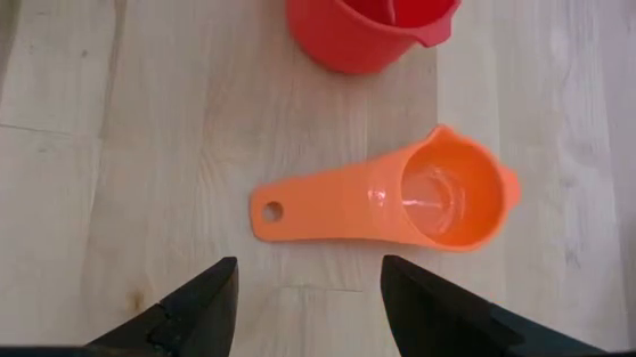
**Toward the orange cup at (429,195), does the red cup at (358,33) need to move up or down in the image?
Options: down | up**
down

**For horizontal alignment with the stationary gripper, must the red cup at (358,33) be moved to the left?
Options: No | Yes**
Yes

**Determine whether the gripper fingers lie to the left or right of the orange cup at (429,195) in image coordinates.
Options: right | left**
left

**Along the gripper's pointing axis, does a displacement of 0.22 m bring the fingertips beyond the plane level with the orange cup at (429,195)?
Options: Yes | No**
Yes

